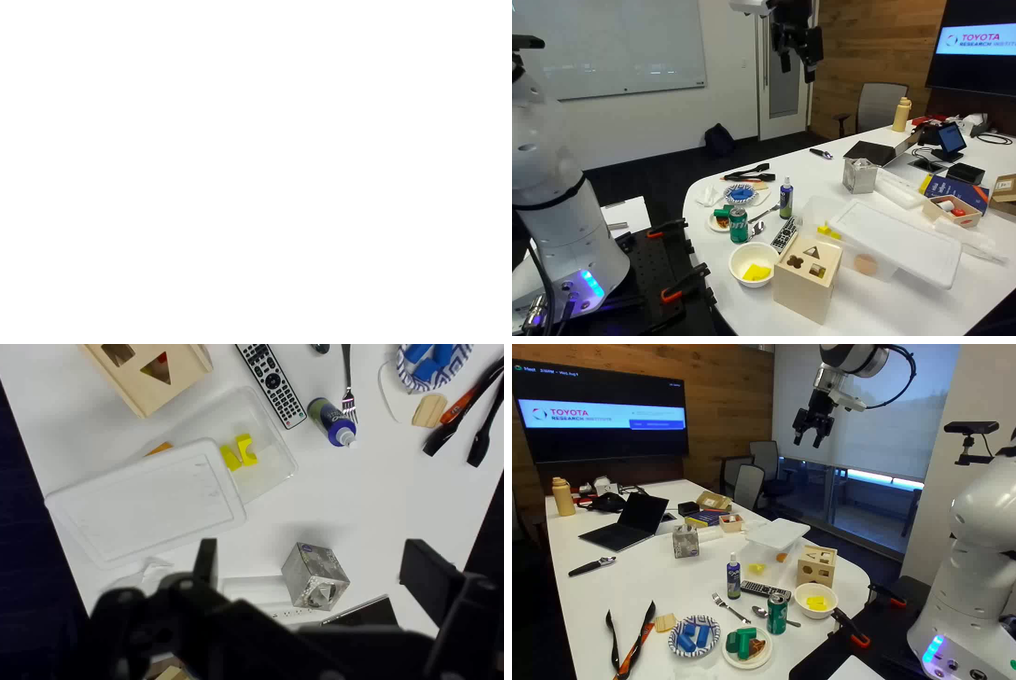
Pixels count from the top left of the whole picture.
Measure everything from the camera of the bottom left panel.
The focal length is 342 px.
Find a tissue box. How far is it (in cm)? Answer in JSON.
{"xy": [317, 575], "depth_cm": 82.3}
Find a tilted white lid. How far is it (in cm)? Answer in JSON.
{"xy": [149, 502], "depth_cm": 65.5}
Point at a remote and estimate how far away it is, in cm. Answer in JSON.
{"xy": [273, 383], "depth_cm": 66.0}
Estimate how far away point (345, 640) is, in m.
0.092
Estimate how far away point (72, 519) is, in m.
0.655
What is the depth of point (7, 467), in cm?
146.4
